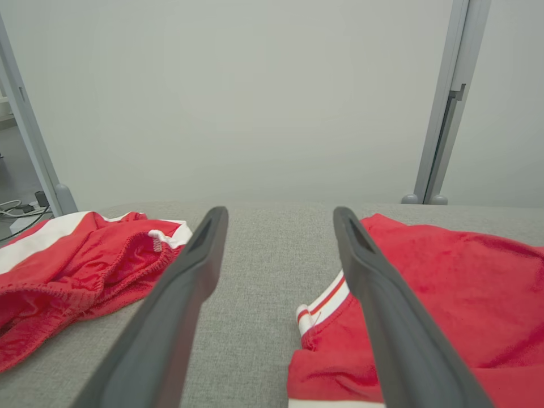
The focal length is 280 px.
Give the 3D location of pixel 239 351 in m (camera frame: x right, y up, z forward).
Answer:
(-0.023, -0.107, 0.205)

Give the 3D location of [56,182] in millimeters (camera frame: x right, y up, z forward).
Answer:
(-635, 65, 837)

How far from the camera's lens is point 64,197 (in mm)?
850

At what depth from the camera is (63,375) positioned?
201 mm

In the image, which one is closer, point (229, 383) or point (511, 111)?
point (229, 383)

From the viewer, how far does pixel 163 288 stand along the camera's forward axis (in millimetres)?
72

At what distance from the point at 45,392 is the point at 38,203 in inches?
52.00

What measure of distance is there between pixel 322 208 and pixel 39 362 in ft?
1.096

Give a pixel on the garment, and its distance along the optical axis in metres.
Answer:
[493,294], 0.199 metres

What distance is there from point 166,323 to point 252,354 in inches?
6.25

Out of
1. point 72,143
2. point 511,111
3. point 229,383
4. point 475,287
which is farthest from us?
point 72,143

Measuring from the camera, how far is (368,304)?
7.3 cm

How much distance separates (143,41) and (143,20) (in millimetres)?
41

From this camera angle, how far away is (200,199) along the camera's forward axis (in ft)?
2.568

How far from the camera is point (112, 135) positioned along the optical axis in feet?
2.385

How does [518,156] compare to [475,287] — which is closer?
[475,287]

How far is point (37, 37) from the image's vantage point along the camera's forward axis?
2.067 feet

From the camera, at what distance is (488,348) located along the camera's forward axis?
172mm
